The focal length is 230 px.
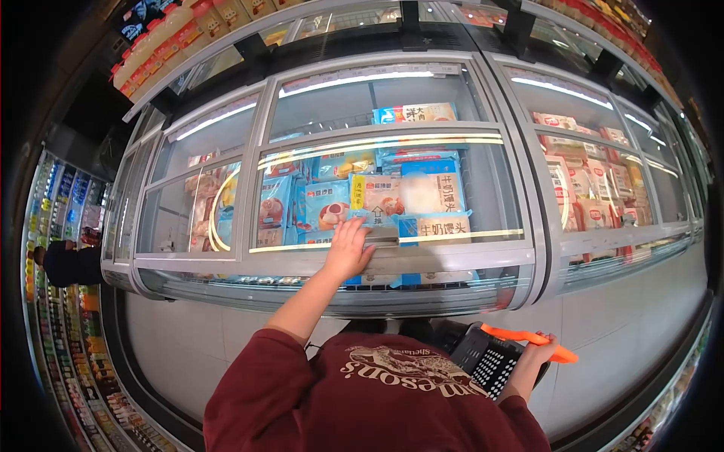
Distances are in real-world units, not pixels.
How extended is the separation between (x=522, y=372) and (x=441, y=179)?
25.55 inches

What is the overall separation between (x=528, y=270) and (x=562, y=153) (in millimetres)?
587

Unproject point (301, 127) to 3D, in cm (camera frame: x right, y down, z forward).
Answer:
(-27.0, -46.2, 88.8)

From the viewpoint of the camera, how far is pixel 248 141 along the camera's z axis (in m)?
0.58

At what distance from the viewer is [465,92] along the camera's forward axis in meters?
0.61

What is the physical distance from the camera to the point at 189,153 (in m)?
0.88

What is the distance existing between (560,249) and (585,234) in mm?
123

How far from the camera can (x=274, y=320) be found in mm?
342

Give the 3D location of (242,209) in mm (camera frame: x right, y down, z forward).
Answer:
(-322, -72, 551)

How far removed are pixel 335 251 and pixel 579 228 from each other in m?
0.80

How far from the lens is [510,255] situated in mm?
433

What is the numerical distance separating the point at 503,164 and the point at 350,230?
1.372 ft

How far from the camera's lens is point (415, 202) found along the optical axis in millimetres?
788

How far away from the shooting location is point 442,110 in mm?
703

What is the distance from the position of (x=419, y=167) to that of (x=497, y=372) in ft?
3.04

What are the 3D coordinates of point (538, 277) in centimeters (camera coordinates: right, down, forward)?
(39.1, 9.2, 41.4)

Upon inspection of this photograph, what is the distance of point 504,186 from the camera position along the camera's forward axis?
1.650 ft

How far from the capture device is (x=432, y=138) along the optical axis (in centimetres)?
68.8

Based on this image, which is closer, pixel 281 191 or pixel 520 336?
pixel 520 336
